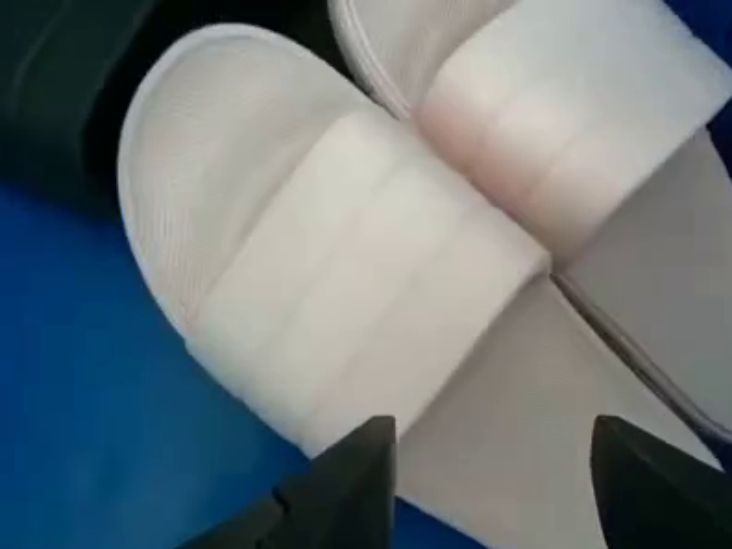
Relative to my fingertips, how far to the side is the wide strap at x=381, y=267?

0.025 m to the left

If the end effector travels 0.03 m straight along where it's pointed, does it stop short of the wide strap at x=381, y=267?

yep

